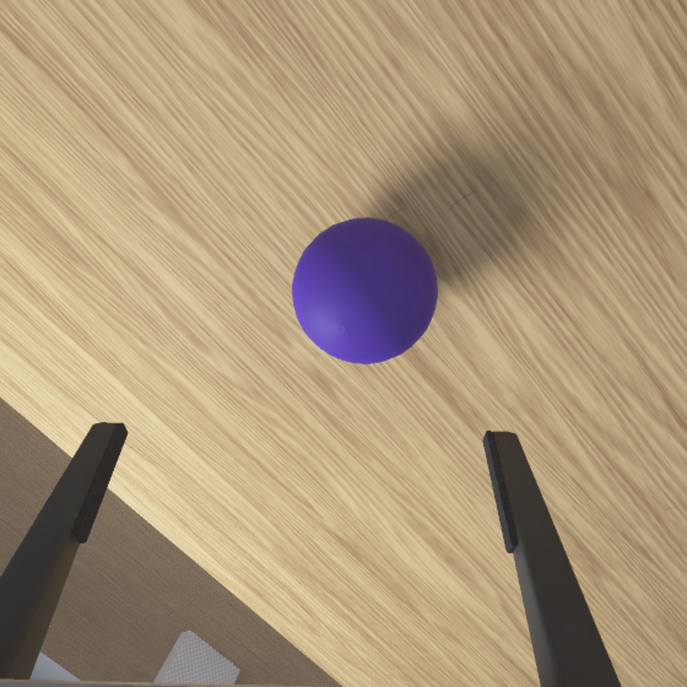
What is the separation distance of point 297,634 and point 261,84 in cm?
51.5

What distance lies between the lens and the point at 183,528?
0.47 metres

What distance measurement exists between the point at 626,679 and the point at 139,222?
48.1cm

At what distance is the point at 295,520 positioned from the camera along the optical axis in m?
0.41

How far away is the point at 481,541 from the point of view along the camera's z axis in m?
0.35

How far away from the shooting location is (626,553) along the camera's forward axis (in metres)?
0.31

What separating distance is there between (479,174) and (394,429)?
165 millimetres

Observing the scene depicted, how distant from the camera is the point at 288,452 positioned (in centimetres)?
36.1

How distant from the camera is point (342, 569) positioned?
423 mm

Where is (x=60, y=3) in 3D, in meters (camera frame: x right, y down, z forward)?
(-0.134, -0.161, 0.234)

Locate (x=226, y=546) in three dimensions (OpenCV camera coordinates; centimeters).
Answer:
(-11.0, 19.1, 46.5)

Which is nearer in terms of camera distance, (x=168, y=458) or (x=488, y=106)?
(x=488, y=106)

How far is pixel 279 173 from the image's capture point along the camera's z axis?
246 millimetres

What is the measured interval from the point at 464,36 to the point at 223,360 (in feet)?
0.75

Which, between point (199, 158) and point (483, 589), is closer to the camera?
point (199, 158)

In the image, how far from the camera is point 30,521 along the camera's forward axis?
7.854ft

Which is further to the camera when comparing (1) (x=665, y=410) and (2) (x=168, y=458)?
(2) (x=168, y=458)
